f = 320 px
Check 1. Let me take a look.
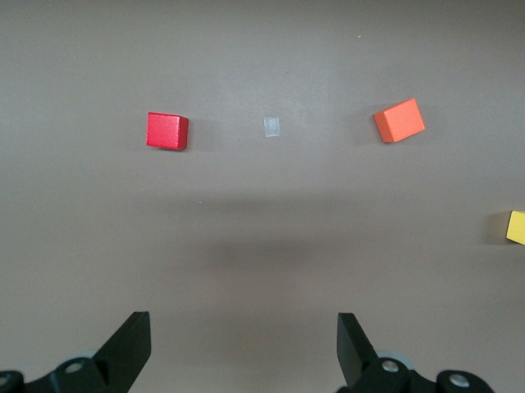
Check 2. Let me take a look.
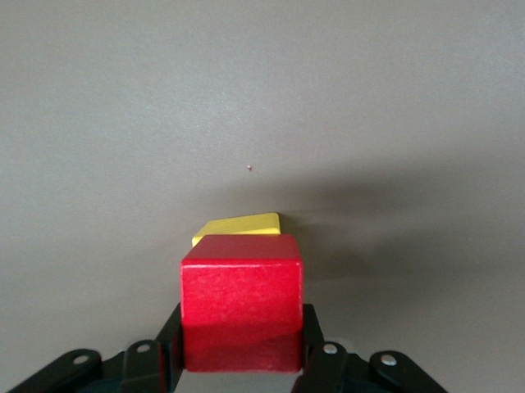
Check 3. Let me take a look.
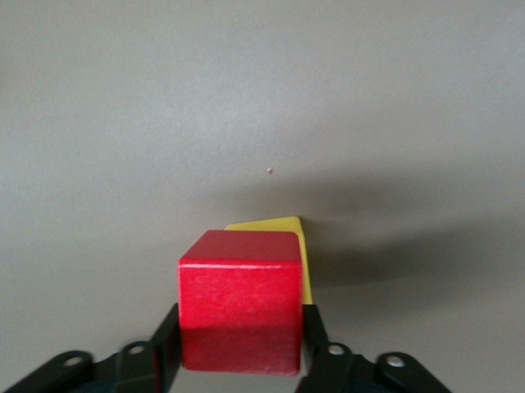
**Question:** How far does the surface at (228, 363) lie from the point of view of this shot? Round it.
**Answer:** The depth at the surface at (228, 363) is 0.13 m.

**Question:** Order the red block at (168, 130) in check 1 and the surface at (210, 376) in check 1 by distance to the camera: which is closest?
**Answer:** Measured from the camera, the closer of the red block at (168, 130) in check 1 and the surface at (210, 376) in check 1 is the red block at (168, 130) in check 1.

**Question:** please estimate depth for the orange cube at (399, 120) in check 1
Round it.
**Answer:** The camera sees the orange cube at (399, 120) in check 1 at a depth of 0.46 m.

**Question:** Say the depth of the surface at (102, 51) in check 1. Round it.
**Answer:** From where the picture was taken, the surface at (102, 51) in check 1 is about 0.49 m away.

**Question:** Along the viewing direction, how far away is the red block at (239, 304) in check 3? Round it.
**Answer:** The distance between the camera and the red block at (239, 304) in check 3 comes out to 0.13 m.

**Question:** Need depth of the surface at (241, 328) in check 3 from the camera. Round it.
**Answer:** The range from the camera to the surface at (241, 328) in check 3 is 0.13 m.

